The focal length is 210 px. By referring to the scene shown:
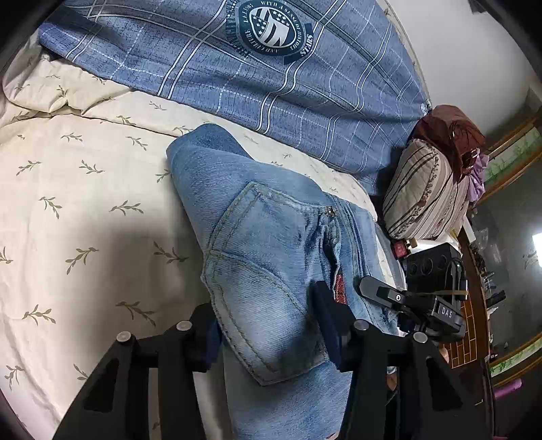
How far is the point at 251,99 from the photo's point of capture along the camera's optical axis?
26.9 centimetres

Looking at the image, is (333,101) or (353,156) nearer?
(333,101)

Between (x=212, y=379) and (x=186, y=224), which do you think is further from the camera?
(x=186, y=224)

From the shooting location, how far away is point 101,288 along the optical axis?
0.10 meters

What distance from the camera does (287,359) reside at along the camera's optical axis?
9.0 cm

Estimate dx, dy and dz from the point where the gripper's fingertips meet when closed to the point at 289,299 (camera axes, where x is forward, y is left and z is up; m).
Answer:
(-0.028, -0.010, 0.000)

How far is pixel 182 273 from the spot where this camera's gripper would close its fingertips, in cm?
6.4

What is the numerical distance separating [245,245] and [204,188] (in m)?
0.05

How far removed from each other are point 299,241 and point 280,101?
0.905ft

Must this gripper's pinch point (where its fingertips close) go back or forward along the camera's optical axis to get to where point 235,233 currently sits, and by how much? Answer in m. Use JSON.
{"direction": "back", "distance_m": 0.020}

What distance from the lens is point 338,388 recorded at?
0.09 meters

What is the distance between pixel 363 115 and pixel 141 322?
50.5 cm

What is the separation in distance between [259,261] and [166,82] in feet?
0.85

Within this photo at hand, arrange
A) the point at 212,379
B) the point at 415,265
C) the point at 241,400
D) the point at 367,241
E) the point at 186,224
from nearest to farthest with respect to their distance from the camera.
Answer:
the point at 241,400, the point at 212,379, the point at 186,224, the point at 367,241, the point at 415,265

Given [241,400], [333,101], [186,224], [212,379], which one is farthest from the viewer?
[333,101]

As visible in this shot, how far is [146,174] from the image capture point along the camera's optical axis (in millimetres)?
153

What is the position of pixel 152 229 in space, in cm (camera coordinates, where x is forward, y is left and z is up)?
(13.9, 8.8, 0.2)

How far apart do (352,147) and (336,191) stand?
6.04 inches

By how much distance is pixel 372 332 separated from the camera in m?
0.07

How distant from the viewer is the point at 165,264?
0.440 ft

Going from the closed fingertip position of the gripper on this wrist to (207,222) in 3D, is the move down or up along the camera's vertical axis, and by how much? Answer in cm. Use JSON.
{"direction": "up", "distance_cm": 4.0}

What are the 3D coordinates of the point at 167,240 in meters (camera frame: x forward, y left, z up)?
(0.143, 0.077, -0.006)

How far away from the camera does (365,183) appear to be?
0.59 m

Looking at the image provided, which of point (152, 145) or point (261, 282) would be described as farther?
point (152, 145)

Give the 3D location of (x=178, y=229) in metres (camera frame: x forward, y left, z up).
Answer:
(0.153, 0.072, 0.002)

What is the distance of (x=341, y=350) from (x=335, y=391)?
0.06 m

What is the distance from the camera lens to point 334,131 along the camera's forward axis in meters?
0.39
